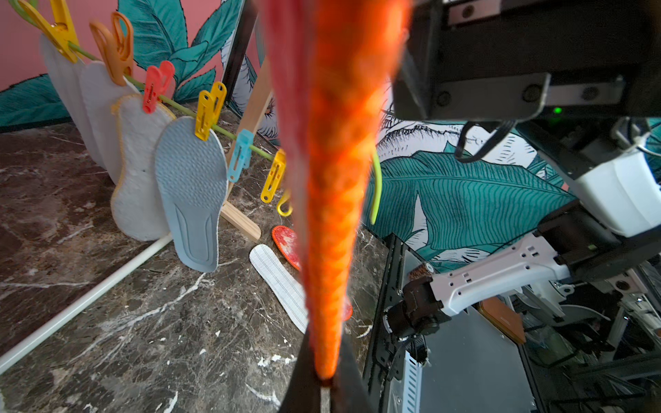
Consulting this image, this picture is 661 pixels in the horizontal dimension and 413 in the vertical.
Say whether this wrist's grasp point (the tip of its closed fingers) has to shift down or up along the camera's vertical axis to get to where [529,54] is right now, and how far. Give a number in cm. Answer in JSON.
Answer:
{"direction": "up", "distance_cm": 11.6}

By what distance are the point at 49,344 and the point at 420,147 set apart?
757 mm

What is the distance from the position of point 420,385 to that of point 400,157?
1.703 feet

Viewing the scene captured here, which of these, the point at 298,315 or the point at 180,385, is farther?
the point at 298,315

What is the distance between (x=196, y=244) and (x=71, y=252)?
165 mm

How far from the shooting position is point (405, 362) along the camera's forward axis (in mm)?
503

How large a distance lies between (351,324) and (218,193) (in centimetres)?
37.8

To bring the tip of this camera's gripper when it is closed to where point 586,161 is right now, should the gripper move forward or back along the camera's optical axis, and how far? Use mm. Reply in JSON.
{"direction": "forward", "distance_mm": 95}

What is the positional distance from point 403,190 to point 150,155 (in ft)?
2.088

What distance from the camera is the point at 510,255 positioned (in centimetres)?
38.6

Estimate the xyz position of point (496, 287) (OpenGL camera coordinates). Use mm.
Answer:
(288, -137, -387)

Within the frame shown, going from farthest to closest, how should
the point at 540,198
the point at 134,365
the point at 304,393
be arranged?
the point at 540,198 > the point at 134,365 > the point at 304,393

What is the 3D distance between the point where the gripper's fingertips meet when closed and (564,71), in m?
0.155

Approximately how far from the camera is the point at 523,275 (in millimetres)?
366

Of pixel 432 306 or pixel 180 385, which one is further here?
pixel 432 306

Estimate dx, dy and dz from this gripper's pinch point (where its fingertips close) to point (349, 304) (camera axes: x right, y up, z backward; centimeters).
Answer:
(5.6, -16.7, -42.2)

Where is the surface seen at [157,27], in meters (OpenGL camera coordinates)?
(-0.361, 0.350, -0.501)

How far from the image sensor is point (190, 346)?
32.7cm

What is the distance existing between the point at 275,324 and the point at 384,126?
53.5 cm

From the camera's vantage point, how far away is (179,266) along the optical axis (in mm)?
382

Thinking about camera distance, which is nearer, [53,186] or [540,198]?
[53,186]

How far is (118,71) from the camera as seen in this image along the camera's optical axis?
8.44 inches

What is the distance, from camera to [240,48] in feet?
2.337

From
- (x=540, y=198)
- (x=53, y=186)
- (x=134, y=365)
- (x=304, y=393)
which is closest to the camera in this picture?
(x=304, y=393)

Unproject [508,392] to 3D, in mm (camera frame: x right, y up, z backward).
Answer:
(496, -486, -624)

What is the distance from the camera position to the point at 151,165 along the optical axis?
26.7cm

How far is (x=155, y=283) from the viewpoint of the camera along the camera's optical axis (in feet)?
1.149
